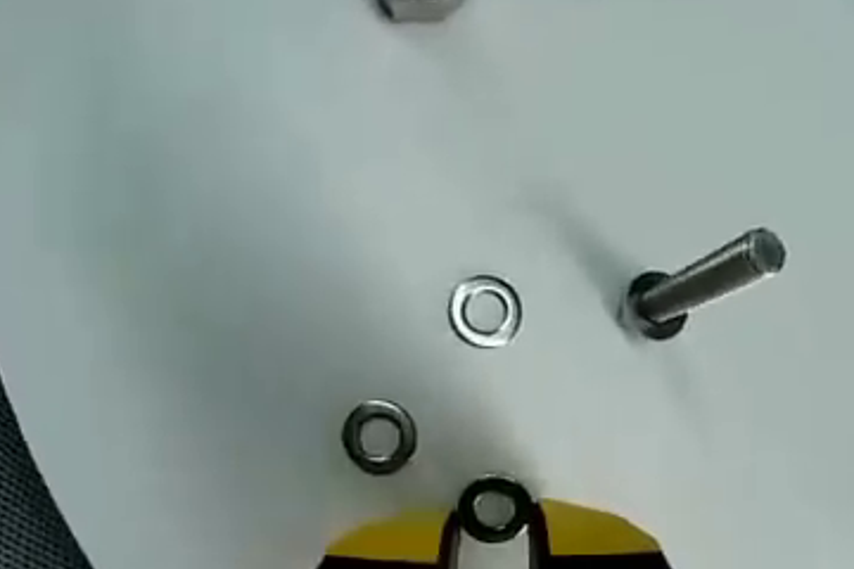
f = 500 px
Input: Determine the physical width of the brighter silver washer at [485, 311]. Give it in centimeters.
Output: 1.9
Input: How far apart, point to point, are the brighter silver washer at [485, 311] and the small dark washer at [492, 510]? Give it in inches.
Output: 2.1
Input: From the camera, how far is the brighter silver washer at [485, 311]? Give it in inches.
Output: 5.3
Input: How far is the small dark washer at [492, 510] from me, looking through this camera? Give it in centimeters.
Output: 12.2
